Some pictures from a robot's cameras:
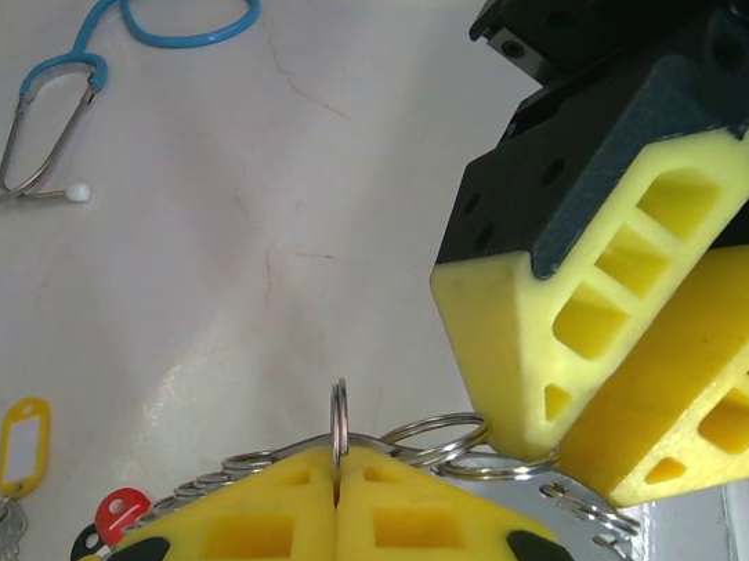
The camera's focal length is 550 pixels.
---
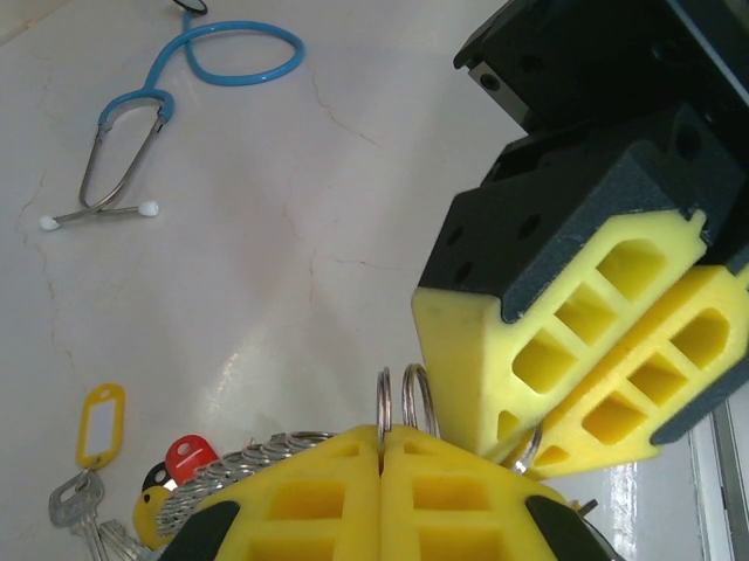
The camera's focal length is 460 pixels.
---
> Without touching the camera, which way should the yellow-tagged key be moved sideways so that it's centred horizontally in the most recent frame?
Right.
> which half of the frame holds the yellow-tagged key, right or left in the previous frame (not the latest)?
Left.
